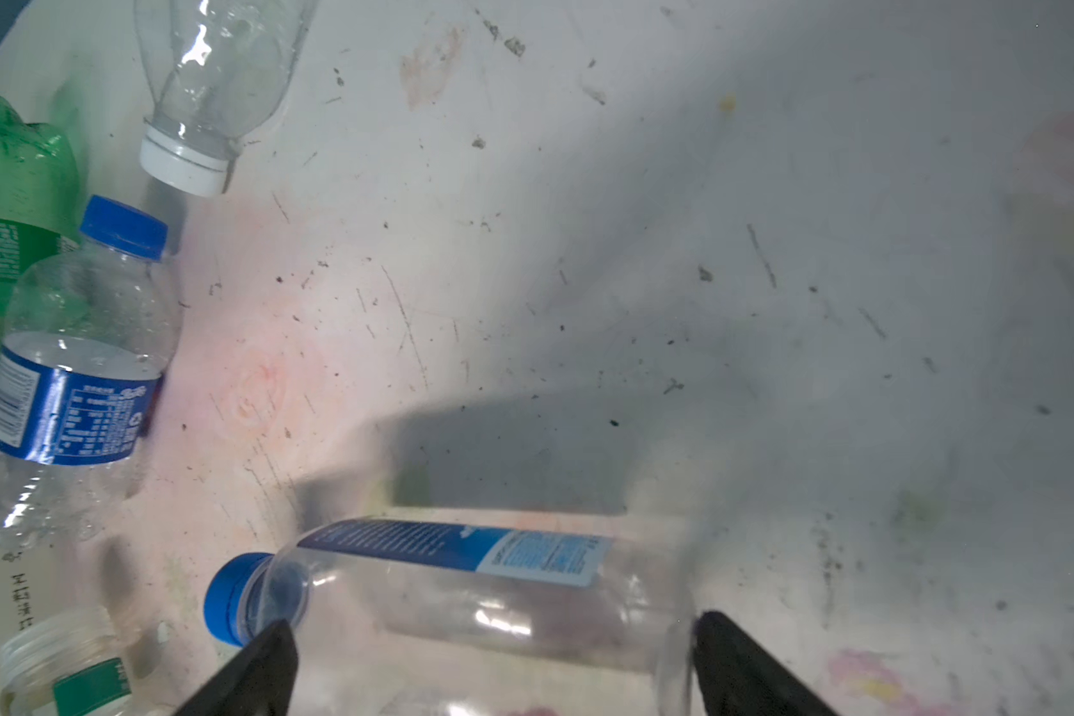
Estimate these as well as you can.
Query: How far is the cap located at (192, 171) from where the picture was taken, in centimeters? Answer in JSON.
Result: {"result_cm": 19.1}
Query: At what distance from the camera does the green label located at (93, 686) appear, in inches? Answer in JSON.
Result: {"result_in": 8.2}
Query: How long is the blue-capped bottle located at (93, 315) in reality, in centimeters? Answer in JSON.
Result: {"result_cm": 15.6}
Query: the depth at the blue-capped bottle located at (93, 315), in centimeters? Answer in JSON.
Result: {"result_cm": 19.5}
